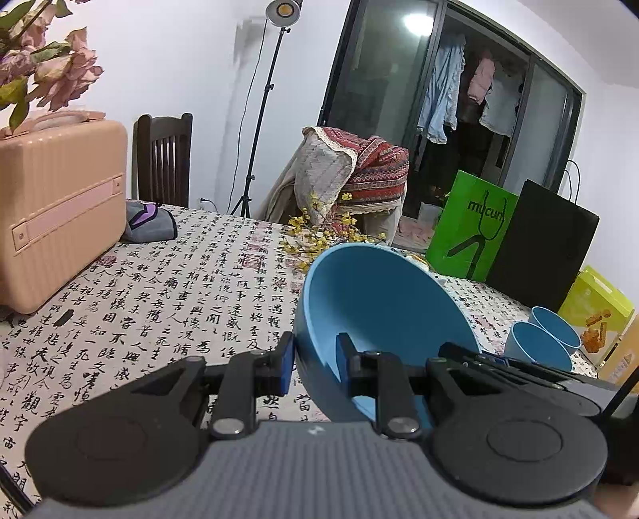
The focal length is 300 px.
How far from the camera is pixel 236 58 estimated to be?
1464mm

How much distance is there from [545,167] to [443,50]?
150.2cm

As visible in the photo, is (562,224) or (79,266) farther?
(562,224)

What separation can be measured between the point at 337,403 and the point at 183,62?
1235 millimetres

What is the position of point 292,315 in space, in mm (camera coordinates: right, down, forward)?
(-38, 78, 464)

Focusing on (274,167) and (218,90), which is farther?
(274,167)

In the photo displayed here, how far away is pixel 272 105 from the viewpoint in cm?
165.3

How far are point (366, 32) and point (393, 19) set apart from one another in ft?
0.846

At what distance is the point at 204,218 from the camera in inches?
28.05

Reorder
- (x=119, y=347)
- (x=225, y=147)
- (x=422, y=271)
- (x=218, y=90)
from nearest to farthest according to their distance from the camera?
(x=422, y=271), (x=119, y=347), (x=218, y=90), (x=225, y=147)

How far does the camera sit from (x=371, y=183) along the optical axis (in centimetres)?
121.0

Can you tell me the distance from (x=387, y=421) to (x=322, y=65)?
2106 millimetres

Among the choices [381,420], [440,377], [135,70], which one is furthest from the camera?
[135,70]

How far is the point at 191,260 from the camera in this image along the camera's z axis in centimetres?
52.7

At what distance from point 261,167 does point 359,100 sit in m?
0.886

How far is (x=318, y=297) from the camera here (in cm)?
21.1

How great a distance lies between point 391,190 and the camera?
123.2 centimetres

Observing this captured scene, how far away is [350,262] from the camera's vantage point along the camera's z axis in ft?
0.740

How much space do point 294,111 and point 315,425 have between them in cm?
198.3

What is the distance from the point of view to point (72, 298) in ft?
1.115

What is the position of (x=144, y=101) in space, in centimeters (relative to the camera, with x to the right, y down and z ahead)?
(-53.5, -50.9, 71.2)

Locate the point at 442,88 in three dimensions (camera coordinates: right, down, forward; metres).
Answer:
(1.191, -1.679, 2.284)

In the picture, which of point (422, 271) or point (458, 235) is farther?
point (458, 235)
